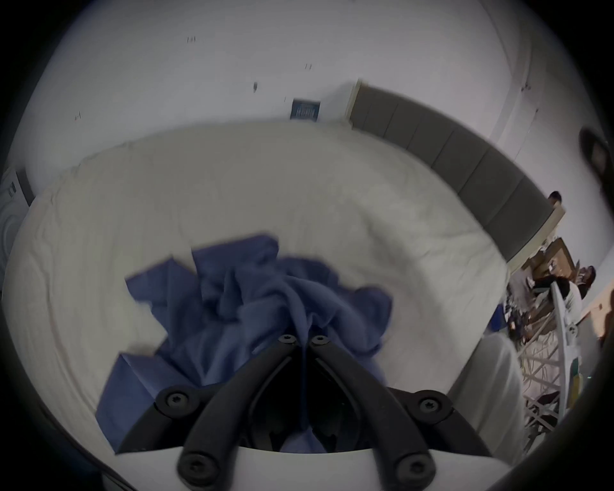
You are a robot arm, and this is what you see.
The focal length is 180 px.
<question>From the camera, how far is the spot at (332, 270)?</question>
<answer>Approx. 24.8 cm.</answer>
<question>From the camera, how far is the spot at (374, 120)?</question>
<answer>Approx. 75.6 cm.</answer>
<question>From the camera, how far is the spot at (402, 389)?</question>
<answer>Approx. 16.5 cm.</answer>
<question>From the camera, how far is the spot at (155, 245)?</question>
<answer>Approx. 21.3 cm.</answer>
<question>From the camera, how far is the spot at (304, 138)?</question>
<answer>Approx. 58.1 cm.</answer>
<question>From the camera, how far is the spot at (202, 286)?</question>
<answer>Approx. 18.2 cm.</answer>
